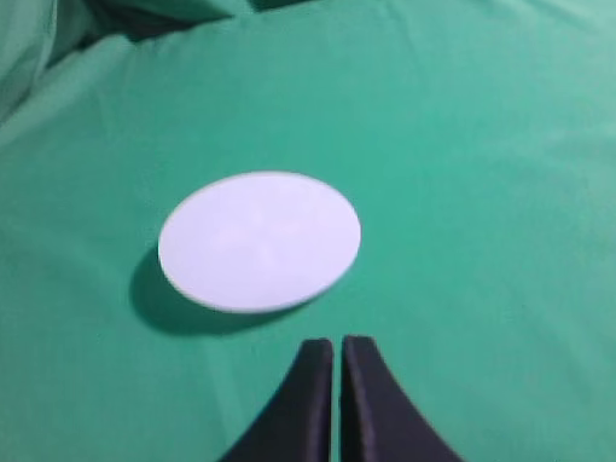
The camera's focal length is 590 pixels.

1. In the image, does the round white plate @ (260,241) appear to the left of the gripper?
Yes.
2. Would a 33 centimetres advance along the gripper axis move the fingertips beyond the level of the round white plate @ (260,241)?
Yes.
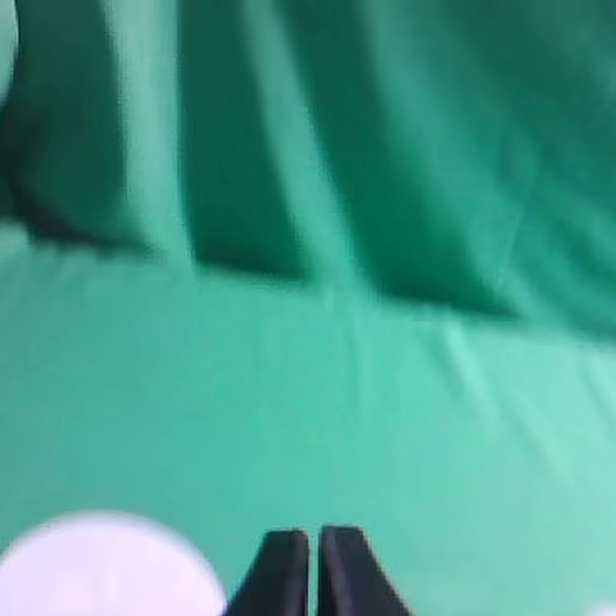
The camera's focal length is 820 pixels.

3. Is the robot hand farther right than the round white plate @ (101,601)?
Yes.
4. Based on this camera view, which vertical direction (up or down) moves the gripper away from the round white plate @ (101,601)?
Up.
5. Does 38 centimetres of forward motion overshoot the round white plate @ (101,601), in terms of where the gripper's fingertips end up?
Yes.
